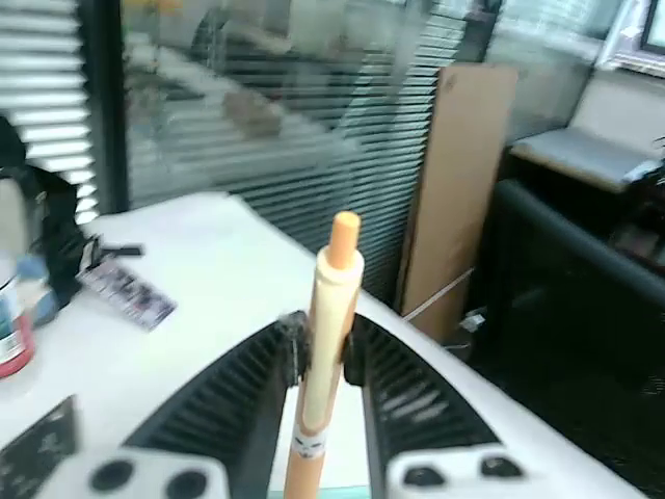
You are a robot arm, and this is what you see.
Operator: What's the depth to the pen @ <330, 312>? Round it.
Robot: 0.13 m.
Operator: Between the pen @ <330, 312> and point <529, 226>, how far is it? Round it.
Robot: 0.49 m.
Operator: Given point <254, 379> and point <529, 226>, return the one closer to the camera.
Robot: Point <254, 379>.
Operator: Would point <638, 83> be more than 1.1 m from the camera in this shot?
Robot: Yes.
